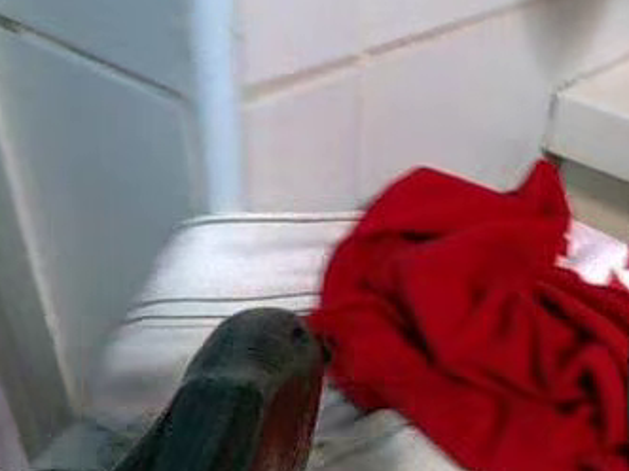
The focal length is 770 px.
which one closer to camera, the red garment seen at 512,350 or pixel 169,114?

the red garment seen at 512,350

Depth comparison between pixel 55,210 and pixel 565,229: which is farther?

pixel 55,210

Quick one: depth of pixel 324,165? A rough figure will do.

approximately 29 centimetres

Camera distance of pixel 343,309? A rough figure will do.

approximately 26 centimetres

How much distance separates the camera from pixel 152,152? A rough figure will do.

approximately 28 centimetres

